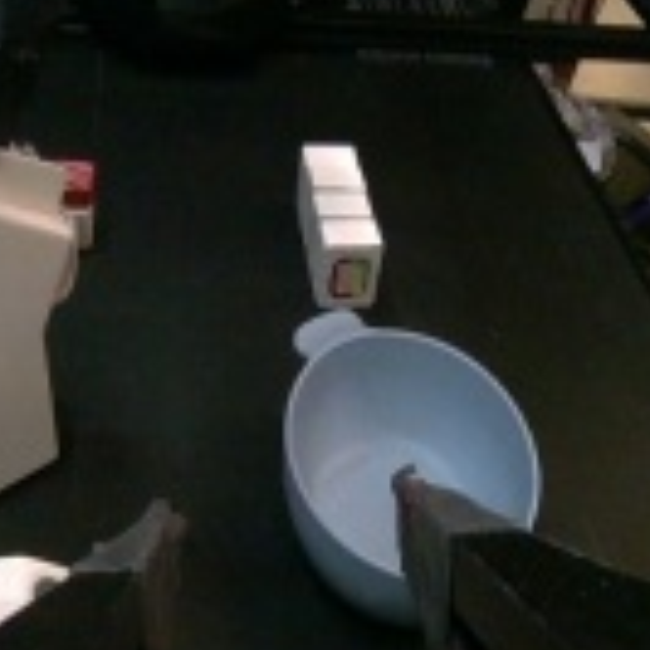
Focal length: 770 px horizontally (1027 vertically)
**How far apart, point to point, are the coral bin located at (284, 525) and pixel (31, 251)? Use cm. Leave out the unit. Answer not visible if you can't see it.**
not visible

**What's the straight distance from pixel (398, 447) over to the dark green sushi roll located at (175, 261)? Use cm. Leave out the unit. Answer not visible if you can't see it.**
not visible

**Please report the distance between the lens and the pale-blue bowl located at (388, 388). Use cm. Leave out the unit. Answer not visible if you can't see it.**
42.6

